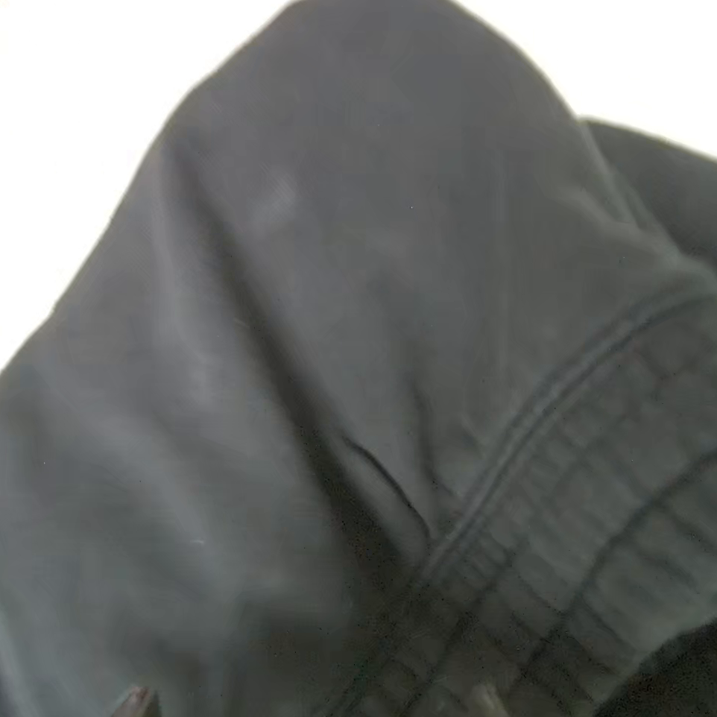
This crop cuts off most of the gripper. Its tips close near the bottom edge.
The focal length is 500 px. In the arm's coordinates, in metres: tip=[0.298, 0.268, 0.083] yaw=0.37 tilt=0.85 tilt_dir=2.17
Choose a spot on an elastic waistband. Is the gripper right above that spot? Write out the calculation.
Elastic waistband: at (610, 525)
Where the gripper would land: (327, 697)
Error right in the picture ≈ 0.058 m
Error up in the picture ≈ 0.030 m
Picture right, in the arm's axes = (cos(yaw), sin(yaw)) = (cos(0.37), sin(0.37)) = (0.932, 0.362)
Picture up, in the arm's axes = (-sin(yaw), cos(yaw)) = (-0.362, 0.932)
Move = error right · picture right + error up · picture up = 0.058 · (0.932, 0.362) + 0.030 · (-0.362, 0.932) = (0.043, 0.049) m
New position = tip + move = (0.298, 0.268) + (0.043, 0.049) = (0.341, 0.317) m
Length of the move = √(0.043² + 0.049²) = 0.065 m
Lined up (within 0.02 m)? 0.065 ≥ 0.02, so no
